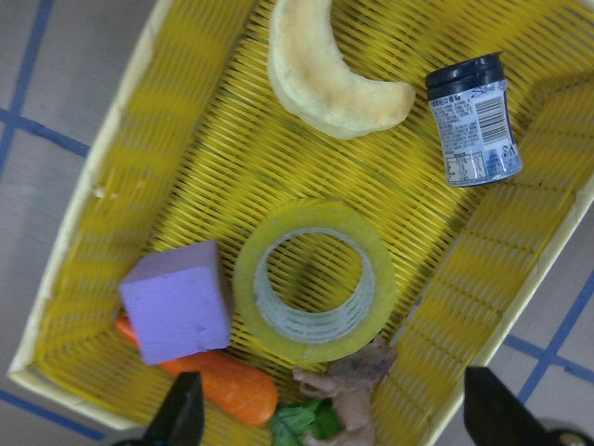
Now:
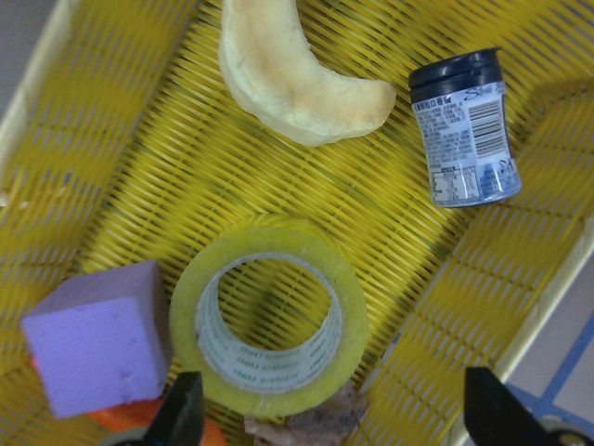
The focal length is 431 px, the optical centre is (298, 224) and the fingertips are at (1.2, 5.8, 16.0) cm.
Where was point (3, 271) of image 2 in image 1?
[96, 251]
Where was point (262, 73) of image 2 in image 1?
[304, 82]
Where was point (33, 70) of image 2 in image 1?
[124, 87]
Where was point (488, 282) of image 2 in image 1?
[497, 249]
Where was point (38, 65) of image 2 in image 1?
[128, 83]
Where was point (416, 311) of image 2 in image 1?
[435, 277]
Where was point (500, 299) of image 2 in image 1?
[507, 262]
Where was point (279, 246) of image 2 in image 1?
[322, 222]
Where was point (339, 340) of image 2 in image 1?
[372, 297]
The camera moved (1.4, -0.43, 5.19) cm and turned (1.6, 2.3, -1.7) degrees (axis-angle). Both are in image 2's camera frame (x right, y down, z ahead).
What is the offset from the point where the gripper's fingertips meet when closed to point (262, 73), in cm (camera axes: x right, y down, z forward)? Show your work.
In image 1: (304, 82)
Lens distortion: small
Without the rotation = (304, 82) rotated by (-1.6, -2.3, 1.7) degrees = (291, 95)
Parallax in x = 291 - 262 = 29 px
Pixels from centre = 291 - 298 = -7 px
Depth = (focal length * move right - pixels from centre * move ahead) / parallax = (431 * 1.4 - (-7) * 5.19) / 29 = (603.4 - (-36.33)) / 29 = 639.73 / 29 = 22.1 cm
Right of the camera = (x - centre x) * depth / focal length = (262 - 298) * 22.1 / 431 = -1.8 cm
Down from the camera = (y - centre y) * depth / focal length = (73 - 224) * 22.1 / 431 = -7.7 cm
From the fingertips = (right, down, depth) - fingertips = (-1.8, -7.7, 22.1) - (1.2, 5.8, 16.0) = (-3.0, -13.5, 6.1) cm
Between the fingers? no
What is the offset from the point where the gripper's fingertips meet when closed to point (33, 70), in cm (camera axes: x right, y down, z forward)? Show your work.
In image 1: (124, 87)
Lens distortion: small
Without the rotation = (124, 87) rotated by (-1.6, -2.3, 1.7) degrees = (109, 93)
Parallax in x = 109 - 33 = 76 px
Pixels from centre = 109 - 298 = -189 px
Depth = (focal length * move right - pixels from centre * move ahead) / parallax = (431 * 1.4 - (-189) * 5.19) / 76 = (603.4 - (-980.91)) / 76 = 1584.31 / 76 = 20.8 cm
Right of the camera = (x - centre x) * depth / focal length = (33 - 298) * 20.8 / 431 = -12.8 cm
Down from the camera = (y - centre y) * depth / focal length = (70 - 224) * 20.8 / 431 = -7.4 cm
From the fingertips = (right, down, depth) - fingertips = (-12.8, -7.4, 20.8) - (1.2, 5.8, 16.0) = (-14.0, -13.2, 4.8) cm
Between the fingers? no
